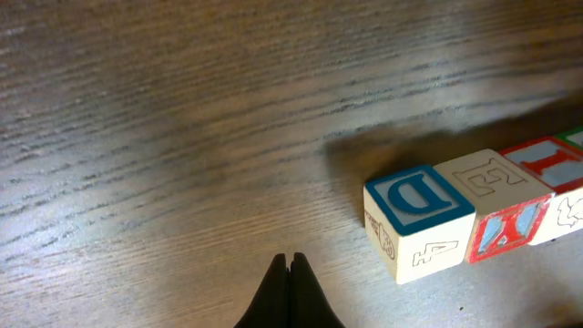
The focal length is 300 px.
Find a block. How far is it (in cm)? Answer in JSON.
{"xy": [420, 214], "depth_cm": 10.4}
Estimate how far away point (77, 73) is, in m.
0.075
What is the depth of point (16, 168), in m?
0.085
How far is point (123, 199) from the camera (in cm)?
9.9
